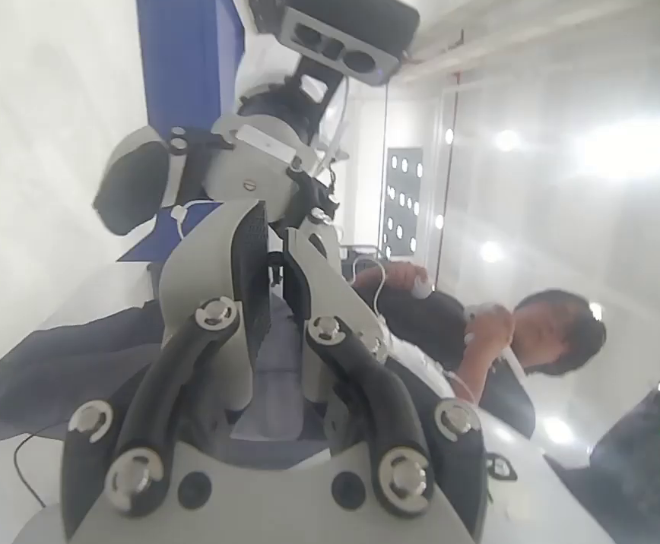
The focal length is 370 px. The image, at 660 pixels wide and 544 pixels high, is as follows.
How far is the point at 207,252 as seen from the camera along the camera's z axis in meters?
0.107

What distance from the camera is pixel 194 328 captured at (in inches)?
3.44

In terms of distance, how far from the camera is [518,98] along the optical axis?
20.487ft

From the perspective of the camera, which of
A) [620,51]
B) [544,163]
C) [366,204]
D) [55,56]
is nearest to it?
[55,56]

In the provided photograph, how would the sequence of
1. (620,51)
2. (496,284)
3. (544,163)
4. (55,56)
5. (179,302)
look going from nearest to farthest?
(179,302)
(55,56)
(620,51)
(544,163)
(496,284)

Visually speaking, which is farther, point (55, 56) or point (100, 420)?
point (55, 56)

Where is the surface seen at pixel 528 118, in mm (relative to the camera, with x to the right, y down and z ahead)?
(3225, -2491, 6085)

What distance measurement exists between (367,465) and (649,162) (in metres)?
6.231

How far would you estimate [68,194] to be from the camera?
0.418m

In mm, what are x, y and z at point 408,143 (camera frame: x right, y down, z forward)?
(1637, -2677, 7632)

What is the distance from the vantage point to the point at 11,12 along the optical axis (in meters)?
0.292

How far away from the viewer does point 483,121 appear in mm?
6939

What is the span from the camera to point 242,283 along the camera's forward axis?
4.24 inches

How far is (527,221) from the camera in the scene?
239.51 inches

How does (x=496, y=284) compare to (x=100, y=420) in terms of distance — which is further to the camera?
(x=496, y=284)

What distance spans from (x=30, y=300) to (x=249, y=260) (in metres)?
0.384

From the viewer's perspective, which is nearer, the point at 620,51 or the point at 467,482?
the point at 467,482

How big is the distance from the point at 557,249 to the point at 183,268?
6.515 meters

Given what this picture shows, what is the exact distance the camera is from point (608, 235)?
5076 mm

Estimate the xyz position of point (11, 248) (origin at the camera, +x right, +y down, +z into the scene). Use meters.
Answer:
(-0.322, -0.021, 0.322)

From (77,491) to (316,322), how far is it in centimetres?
6.0

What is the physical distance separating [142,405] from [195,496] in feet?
0.065

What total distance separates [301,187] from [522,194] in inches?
268.02
